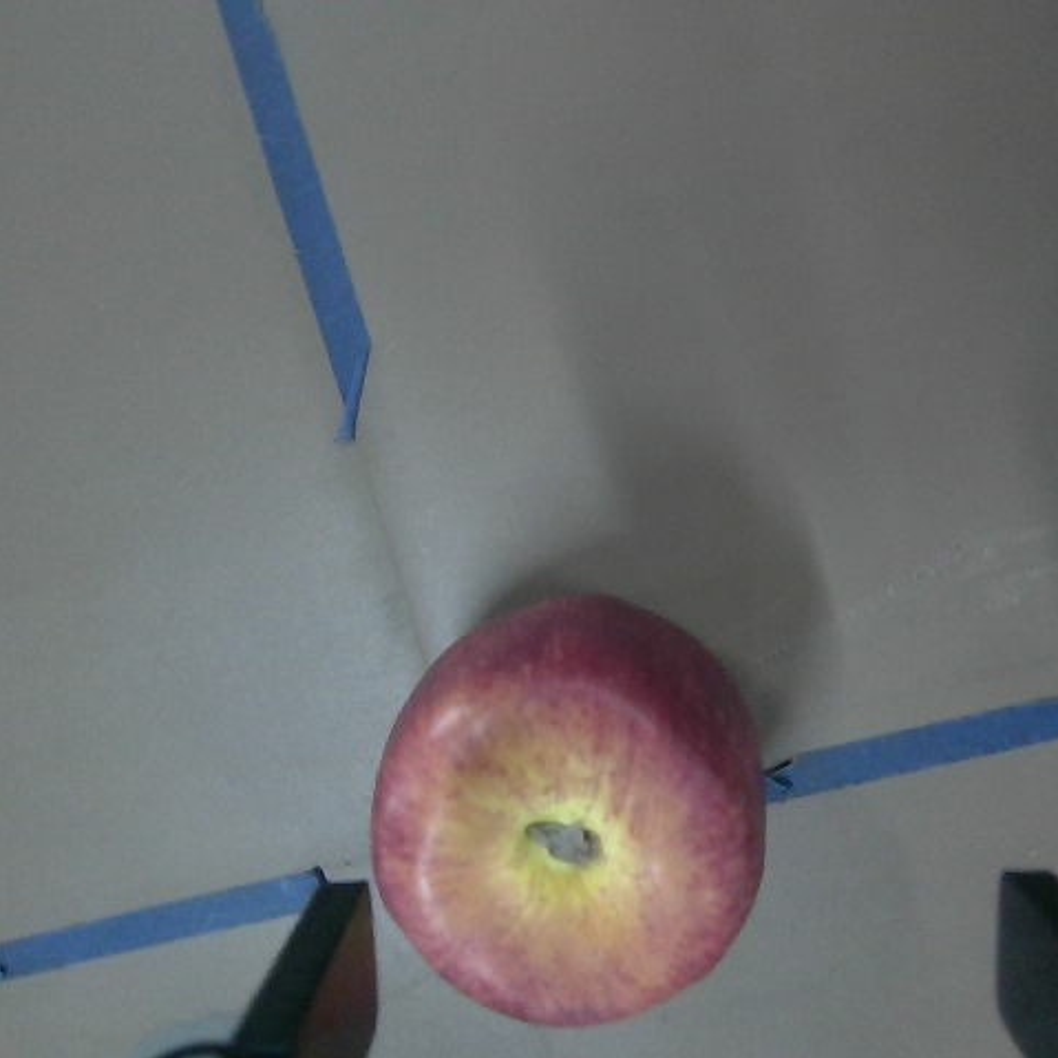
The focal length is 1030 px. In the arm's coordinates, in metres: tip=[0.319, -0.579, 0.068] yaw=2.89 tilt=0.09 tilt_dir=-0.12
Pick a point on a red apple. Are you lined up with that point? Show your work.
Red apple: pixel (570, 800)
Going straight down, the gripper lands at: (681, 880)
Offset right in the image ~ -0.018 m
Offset up in the image ~ 0.014 m
Image right, in the arm's axes = (cos(yaw), sin(yaw)) = (cos(2.89), sin(2.89)) = (-0.969, 0.249)
Image up, in the arm's axes = (-sin(yaw), cos(yaw)) = (-0.249, -0.969)
Move = offset right * image right + offset up * image up = -0.018 * (-0.969, 0.249) + 0.014 * (-0.249, -0.969) = (0.014, -0.018) m
Target = tip + move = (0.319, -0.579) + (0.014, -0.018) = (0.333, -0.597) m
Distance to move = sqrt(0.014**2 + (-0.018)**2) = 0.023 m
Lined up (within 0.02 m)? 0.023 >= 0.02, so no
